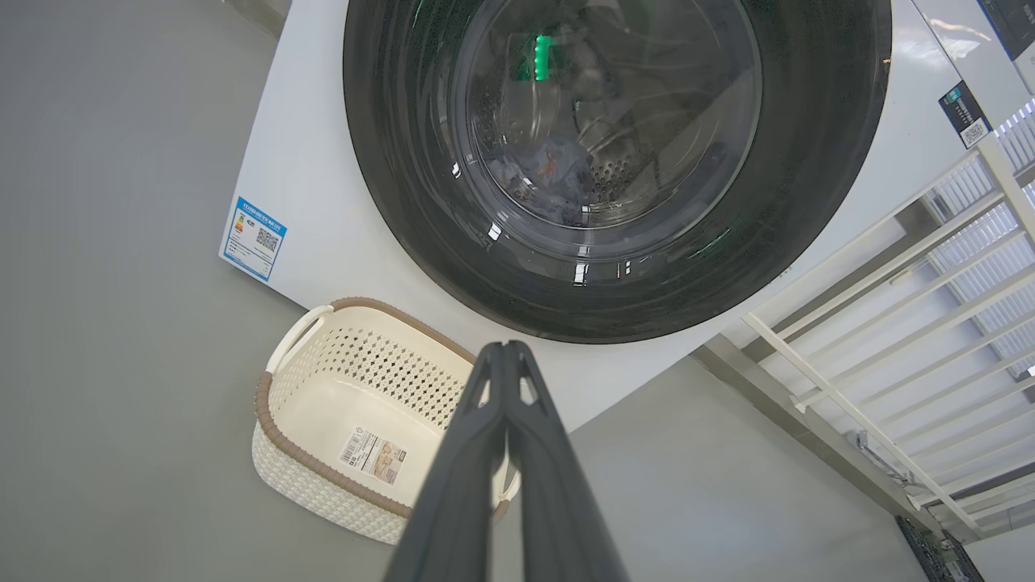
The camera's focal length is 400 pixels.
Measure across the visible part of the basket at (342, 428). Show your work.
Physical span ≈ 23.0 cm
Edge pixels: (309, 508), (393, 308)
Span in pixels = sqrt((393 - 309)^2 + (508 - 308)^2) = 217 px
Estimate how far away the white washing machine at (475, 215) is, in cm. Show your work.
Physical span ≈ 73.6 cm
Edge pixels: (229, 215), (885, 215)
Span in pixels = 885 - 229 = 656 px
Depth = focal length * physical span / span in pixels = 400 * 73.6 / 656 = 44.9 cm
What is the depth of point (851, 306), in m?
1.288
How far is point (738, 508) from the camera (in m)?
0.922
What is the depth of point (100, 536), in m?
0.318
